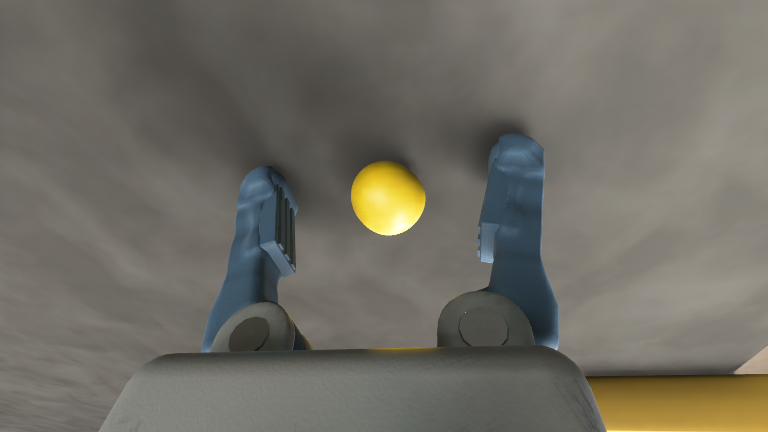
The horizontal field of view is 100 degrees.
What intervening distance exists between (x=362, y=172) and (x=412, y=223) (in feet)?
0.079

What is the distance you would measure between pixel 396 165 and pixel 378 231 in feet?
0.076

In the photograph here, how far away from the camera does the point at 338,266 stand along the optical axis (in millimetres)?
164

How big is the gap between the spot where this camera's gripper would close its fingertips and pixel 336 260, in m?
0.059

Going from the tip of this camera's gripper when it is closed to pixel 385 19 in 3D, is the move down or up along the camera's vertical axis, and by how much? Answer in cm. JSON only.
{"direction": "up", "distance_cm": 3.7}

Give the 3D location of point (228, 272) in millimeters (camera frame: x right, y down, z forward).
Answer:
(-43, 16, 91)

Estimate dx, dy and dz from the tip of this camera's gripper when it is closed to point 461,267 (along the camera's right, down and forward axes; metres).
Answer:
(0.037, 0.041, 0.036)

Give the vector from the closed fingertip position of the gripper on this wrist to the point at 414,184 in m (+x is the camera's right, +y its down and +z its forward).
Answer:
(0.009, 0.005, -0.014)

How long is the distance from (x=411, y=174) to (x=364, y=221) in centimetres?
2.2

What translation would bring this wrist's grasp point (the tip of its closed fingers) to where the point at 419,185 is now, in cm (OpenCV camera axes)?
(1.1, 0.5, -1.2)

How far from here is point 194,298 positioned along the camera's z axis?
19.4 cm

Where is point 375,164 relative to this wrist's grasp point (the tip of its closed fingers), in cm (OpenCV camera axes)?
(-0.3, -0.2, -1.2)

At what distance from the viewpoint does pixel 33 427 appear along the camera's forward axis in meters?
0.475

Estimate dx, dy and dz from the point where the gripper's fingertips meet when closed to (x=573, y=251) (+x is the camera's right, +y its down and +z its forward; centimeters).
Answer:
(8.4, 3.1, 2.3)

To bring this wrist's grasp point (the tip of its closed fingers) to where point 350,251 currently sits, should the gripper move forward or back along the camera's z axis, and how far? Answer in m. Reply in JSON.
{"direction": "forward", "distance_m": 0.033}

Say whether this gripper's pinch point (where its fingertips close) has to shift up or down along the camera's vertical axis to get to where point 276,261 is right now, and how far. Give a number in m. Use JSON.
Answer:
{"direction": "down", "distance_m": 0.030}

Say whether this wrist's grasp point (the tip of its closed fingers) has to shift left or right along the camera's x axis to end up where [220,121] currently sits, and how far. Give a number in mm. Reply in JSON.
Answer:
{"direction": "left", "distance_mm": 57}

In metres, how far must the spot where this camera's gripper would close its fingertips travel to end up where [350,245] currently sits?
0.045

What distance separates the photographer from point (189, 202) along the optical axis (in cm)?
13.9

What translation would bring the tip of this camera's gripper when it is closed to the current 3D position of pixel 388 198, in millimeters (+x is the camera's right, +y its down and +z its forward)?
(1, 10, -18)
